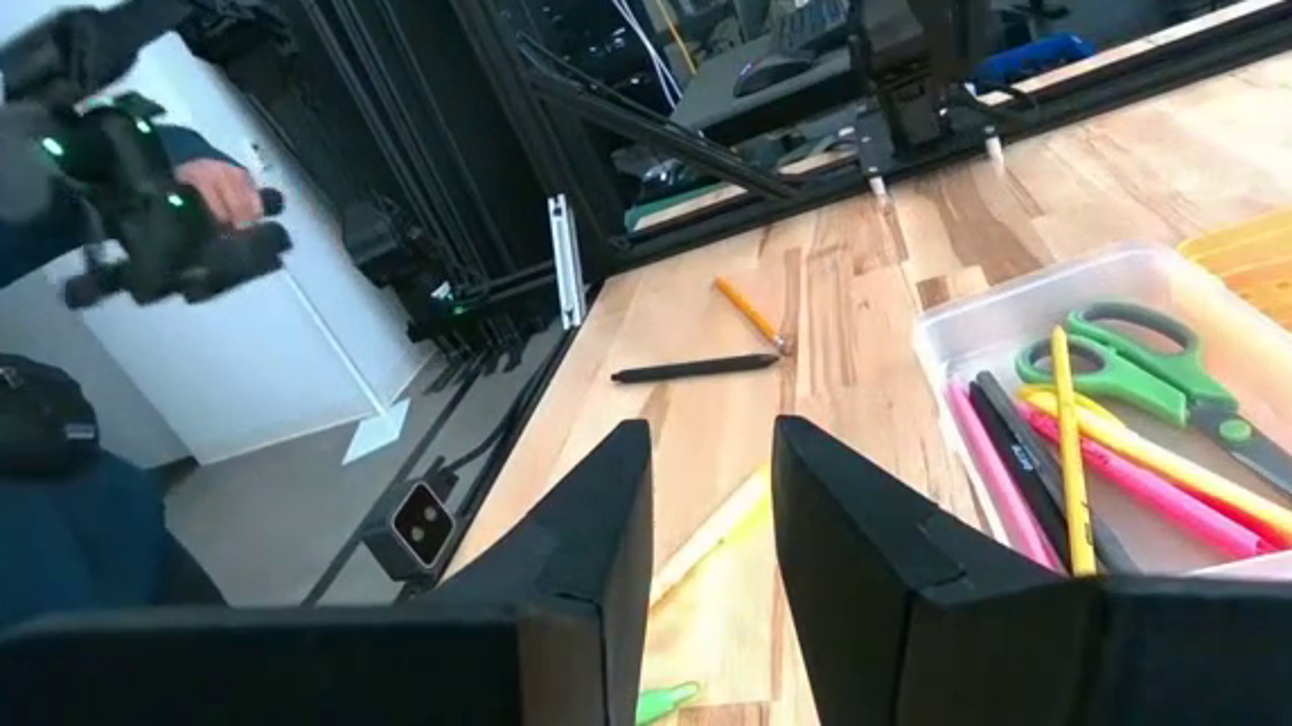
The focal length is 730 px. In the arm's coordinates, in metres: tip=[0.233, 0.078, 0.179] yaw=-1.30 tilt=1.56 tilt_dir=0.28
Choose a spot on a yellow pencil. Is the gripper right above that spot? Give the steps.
Yellow pencil: pixel (1078, 503)
Where the gripper would land: below the picture
Offset right in the picture: about 0.097 m
Offset up in the picture: about 0.145 m
Picture right, in the arm's axes = (cos(yaw), sin(yaw)) = (cos(-1.30), sin(-1.30)) = (0.267, -0.964)
Picture up, in the arm's axes = (-sin(yaw), cos(yaw)) = (0.964, 0.267)
Move = offset right * picture right + offset up * picture up = 0.097 * (0.267, -0.964) + 0.145 * (0.964, 0.267) = (0.166, -0.055) m
Target = tip + move = (0.233, 0.078) + (0.166, -0.055) = (0.399, 0.023) m
Length of the move = sqrt(0.166^2 + (-0.055)^2) = 0.175 m
Lined up (within 0.02 m)? 0.175 >= 0.02, so no
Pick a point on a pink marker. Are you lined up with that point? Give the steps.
Pink marker: pixel (1022, 530)
Where the gripper would land: below the picture
Offset right in the picture: about 0.076 m
Offset up in the picture: about 0.150 m
Picture right, in the arm's axes = (cos(yaw), sin(yaw)) = (cos(-1.30), sin(-1.30)) = (0.267, -0.964)
Picture up, in the arm's axes = (-sin(yaw), cos(yaw)) = (0.964, 0.267)
Move = offset right * picture right + offset up * picture up = 0.076 * (0.267, -0.964) + 0.150 * (0.964, 0.267) = (0.165, -0.033) m
Target = tip + move = (0.233, 0.078) + (0.165, -0.033) = (0.398, 0.045) m
Length of the move = sqrt(0.165^2 + (-0.033)^2) = 0.168 m
Lined up (within 0.02 m)? 0.168 >= 0.02, so no
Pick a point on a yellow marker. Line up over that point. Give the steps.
Yellow marker: pixel (1103, 425)
Where the gripper would land: below the picture
Offset right in the picture: about 0.130 m
Offset up in the picture: about 0.186 m
Picture right, in the arm's axes = (cos(yaw), sin(yaw)) = (cos(-1.30), sin(-1.30)) = (0.267, -0.964)
Picture up, in the arm's axes = (-sin(yaw), cos(yaw)) = (0.964, 0.267)
Move = offset right * picture right + offset up * picture up = 0.130 * (0.267, -0.964) + 0.186 * (0.964, 0.267) = (0.214, -0.076) m
Target = tip + move = (0.233, 0.078) + (0.214, -0.076) = (0.447, 0.002) m
Length of the move = sqrt(0.214^2 + (-0.076)^2) = 0.227 m
Lined up before the move (within 0.02 m)? 0.227 >= 0.02, so no
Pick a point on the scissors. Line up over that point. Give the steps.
Scissors: pixel (1137, 375)
Where the gripper would land: below the picture
Offset right in the picture: about 0.161 m
Offset up in the picture: about 0.211 m
Picture right, in the arm's axes = (cos(yaw), sin(yaw)) = (cos(-1.30), sin(-1.30)) = (0.267, -0.964)
Picture up, in the arm's axes = (-sin(yaw), cos(yaw)) = (0.964, 0.267)
Move = offset right * picture right + offset up * picture up = 0.161 * (0.267, -0.964) + 0.211 * (0.964, 0.267) = (0.246, -0.099) m
Target = tip + move = (0.233, 0.078) + (0.246, -0.099) = (0.479, -0.021) m
Length of the move = sqrt(0.246^2 + (-0.099)^2) = 0.265 m
Lined up before the move (within 0.02 m)? 0.265 >= 0.02, so no
